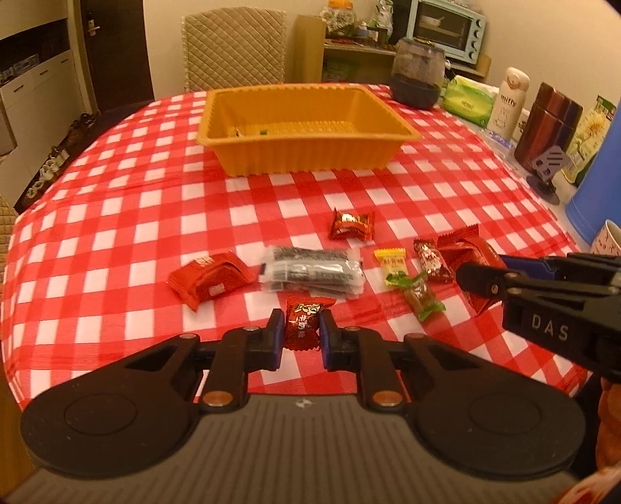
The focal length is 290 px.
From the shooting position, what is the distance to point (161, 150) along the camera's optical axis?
40.0 centimetres

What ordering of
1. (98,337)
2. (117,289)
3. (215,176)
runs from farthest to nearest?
(215,176) → (117,289) → (98,337)

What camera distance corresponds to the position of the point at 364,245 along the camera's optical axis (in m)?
0.29

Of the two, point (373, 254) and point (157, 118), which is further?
point (157, 118)

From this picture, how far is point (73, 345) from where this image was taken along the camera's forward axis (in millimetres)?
186

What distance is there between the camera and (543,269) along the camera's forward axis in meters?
0.14

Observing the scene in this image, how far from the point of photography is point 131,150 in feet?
1.32

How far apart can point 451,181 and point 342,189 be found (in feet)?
0.59

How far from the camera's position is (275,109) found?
45.0cm

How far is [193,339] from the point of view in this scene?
9.0 centimetres

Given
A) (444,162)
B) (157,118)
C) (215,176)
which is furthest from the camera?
(157,118)

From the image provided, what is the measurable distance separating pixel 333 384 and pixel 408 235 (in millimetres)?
182

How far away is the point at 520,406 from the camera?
46 mm

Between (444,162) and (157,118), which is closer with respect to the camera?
(444,162)

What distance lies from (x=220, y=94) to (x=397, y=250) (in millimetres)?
368

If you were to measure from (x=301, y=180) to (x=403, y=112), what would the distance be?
0.36 metres

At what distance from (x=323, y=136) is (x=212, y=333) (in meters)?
0.23

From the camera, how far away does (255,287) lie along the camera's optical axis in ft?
0.81

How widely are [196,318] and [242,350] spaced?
156 millimetres

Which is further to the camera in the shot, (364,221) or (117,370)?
(364,221)

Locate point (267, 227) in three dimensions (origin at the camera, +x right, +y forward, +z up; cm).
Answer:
(-3.7, 29.8, 1.8)

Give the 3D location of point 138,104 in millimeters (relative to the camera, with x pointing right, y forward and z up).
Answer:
(-1733, 2433, 1478)

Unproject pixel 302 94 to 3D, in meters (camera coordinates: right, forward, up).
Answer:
(0.000, 0.444, 0.254)
